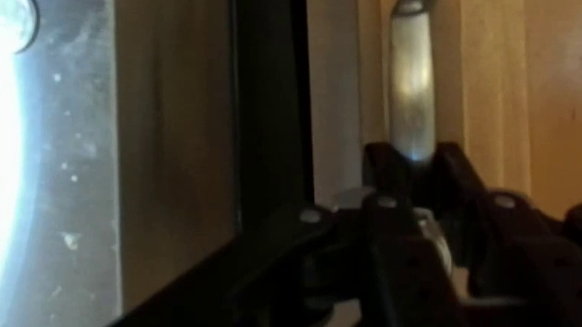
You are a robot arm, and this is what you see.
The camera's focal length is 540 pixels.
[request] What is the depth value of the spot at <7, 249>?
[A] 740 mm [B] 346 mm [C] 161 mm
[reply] C
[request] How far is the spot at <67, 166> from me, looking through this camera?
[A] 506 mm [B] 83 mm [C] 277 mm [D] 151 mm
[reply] D
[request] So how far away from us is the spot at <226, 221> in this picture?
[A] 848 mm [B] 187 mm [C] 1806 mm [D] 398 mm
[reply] B
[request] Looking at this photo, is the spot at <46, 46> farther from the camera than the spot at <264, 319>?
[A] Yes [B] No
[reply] A
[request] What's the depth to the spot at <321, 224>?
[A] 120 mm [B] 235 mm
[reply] A
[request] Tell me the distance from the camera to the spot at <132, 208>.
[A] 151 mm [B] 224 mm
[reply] A
